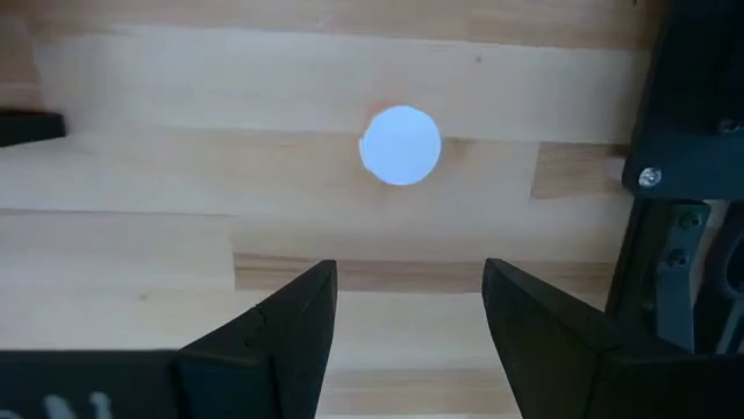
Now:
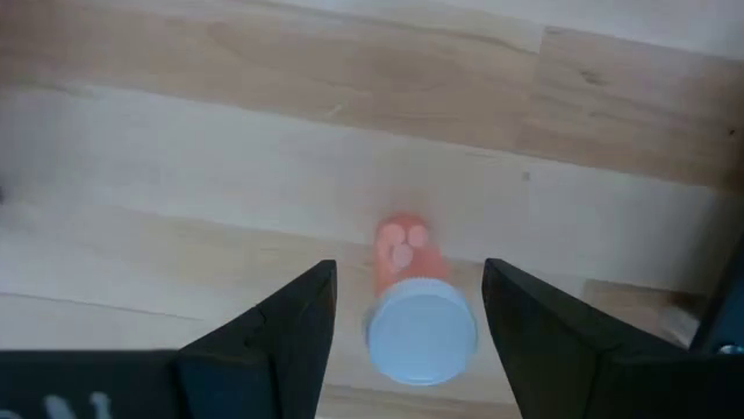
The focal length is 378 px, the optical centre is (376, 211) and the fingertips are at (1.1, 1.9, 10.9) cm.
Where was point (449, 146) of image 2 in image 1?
[415, 41]
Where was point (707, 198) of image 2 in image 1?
[625, 60]
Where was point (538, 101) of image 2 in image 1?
out of view
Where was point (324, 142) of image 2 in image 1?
[318, 50]
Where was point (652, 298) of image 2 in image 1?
[593, 152]
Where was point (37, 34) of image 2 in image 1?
out of view
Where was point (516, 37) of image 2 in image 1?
out of view
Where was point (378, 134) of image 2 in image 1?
[359, 38]
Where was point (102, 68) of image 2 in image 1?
[129, 8]
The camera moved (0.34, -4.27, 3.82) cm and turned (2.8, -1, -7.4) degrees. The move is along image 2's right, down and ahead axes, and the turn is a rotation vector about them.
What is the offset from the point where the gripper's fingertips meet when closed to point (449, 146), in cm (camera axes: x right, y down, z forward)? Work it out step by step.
Same point in image 1: (415, 41)
Lens distortion: small
With the camera's turn undone = (415, 41) rotated by (-2.8, 1, 7.4) degrees = (441, 69)
Disparity in y = 69 - 146 = -77 px
Pixels from centre = 69 - 211 = -142 px
Depth = (focal length * move down - pixels from centre * move ahead) / disparity = (378 * (-4.27) - (-142) * 3.82) / (-77) = (-1614.06 - (-542.44)) / (-77) = -1071.62 / (-77) = 13.9 cm
Right of the camera = (x - centre x) * depth / focal length = (449 - 376) * 13.9 / 378 = 2.7 cm
Down from the camera = (y - centre y) * depth / focal length = (146 - 211) * 13.9 / 378 = -2.4 cm
Offset = (right, down, depth) - fingertips = (2.7, -2.4, 13.9) - (1.1, 1.9, 10.9) = (1.6, -4.3, 3.0) cm
Between the fingers? no
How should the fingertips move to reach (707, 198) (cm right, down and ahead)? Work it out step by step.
Same point in image 1: (625, 60)
Lens distortion: small
With the camera's turn undone = (625, 60) rotated by (-2.8, 1, 7.4) degrees = (647, 113)
Disparity in y = 113 - 198 = -85 px
Pixels from centre = 113 - 211 = -98 px
Depth = (focal length * move down - pixels from centre * move ahead) / disparity = (378 * (-4.27) - (-98) * 3.82) / (-85) = (-1614.06 - (-374.36)) / (-85) = -1239.7 / (-85) = 14.6 cm
Right of the camera: about 13.0 cm
Down from the camera: about -0.5 cm
Offset = (right, down, depth) - fingertips = (13.0, -0.5, 14.6) - (1.1, 1.9, 10.9) = (11.9, -2.4, 3.7) cm
Between the fingers? no
